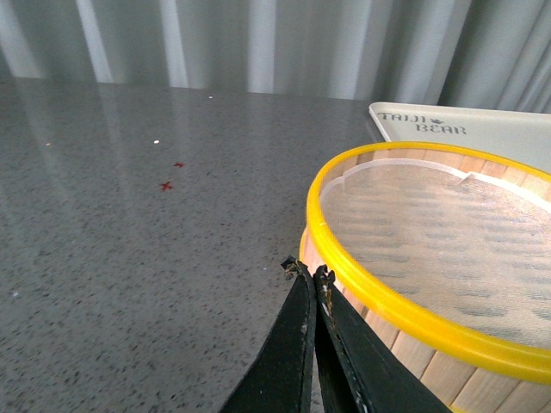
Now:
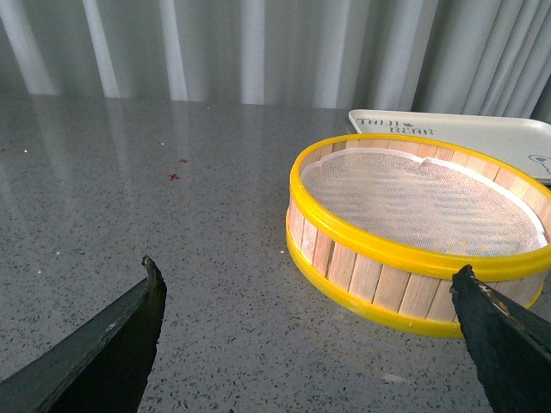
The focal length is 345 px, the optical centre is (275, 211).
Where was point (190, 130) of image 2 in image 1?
[189, 124]
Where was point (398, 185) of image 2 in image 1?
[436, 207]
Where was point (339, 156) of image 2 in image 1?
[365, 169]
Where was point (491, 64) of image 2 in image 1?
[535, 52]
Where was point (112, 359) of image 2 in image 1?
on the gripper
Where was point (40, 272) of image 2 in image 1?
out of view
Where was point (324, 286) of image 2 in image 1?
hidden
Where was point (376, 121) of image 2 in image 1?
[400, 116]
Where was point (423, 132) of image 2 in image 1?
[454, 130]
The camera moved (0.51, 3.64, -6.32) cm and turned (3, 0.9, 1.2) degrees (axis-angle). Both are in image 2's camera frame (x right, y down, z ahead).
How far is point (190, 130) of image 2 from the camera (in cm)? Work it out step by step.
In image 1: (189, 124)
Lens distortion: small
Without the rotation = (189, 124) rotated by (-3, -0.9, -1.2) degrees = (183, 145)
Parallax in y = 145 - 130 = 15 px
Pixels from centre = 145 - 211 = -66 px
Depth = (focal length * move down - pixels from centre * move ahead) / parallax = (345 * 3.64 - (-66) * (-6.32)) / 15 = (1255.8 - 417.12) / 15 = 838.68 / 15 = 55.9 cm
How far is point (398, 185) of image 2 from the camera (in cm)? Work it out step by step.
In image 1: (436, 207)
Lens distortion: small
Without the rotation = (436, 207) rotated by (-3, -0.9, -1.2) degrees = (430, 222)
Parallax in y = 222 - 185 = 37 px
Pixels from centre = 222 - 211 = 11 px
Depth = (focal length * move down - pixels from centre * move ahead) / parallax = (345 * 3.64 - 11 * (-6.32)) / 37 = (1255.8 - (-69.52)) / 37 = 1325.32 / 37 = 35.8 cm
